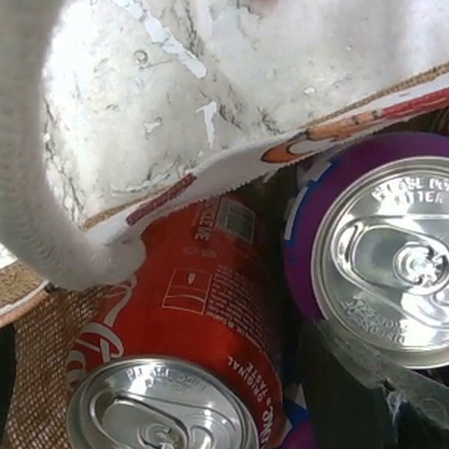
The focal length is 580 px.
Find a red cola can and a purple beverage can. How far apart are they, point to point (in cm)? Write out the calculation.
Red cola can: pixel (172, 370), depth ≈ 13.9 cm
Purple beverage can: pixel (408, 252), depth ≈ 14.4 cm
Gap across the image ≈ 6.5 cm
Depth gap = 14.4 - 13.9 = 0.5 cm
Straight-line distance = √(gap across the image² + depth gap²) = √(6.5² + 0.5²) = 6.5 cm
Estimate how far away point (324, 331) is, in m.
0.131
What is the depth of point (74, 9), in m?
0.255
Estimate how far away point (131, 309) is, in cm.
15.2
